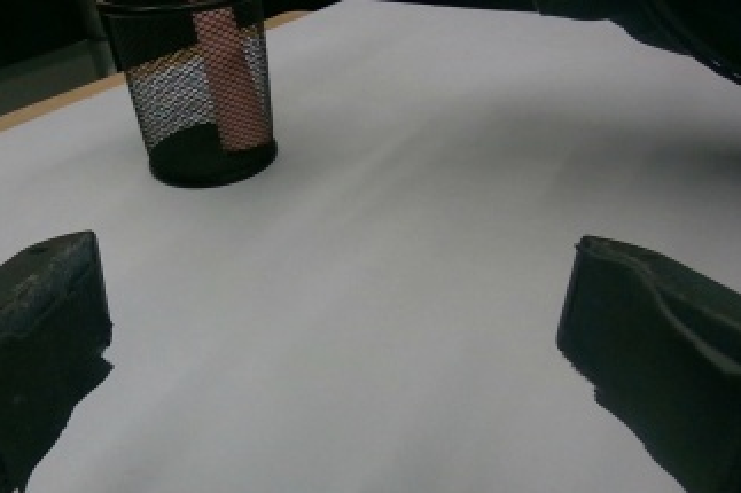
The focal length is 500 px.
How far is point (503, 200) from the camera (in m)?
0.27
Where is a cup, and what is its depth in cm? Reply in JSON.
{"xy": [200, 104], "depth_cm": 27.1}
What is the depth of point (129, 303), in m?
0.22
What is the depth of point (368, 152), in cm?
32.0
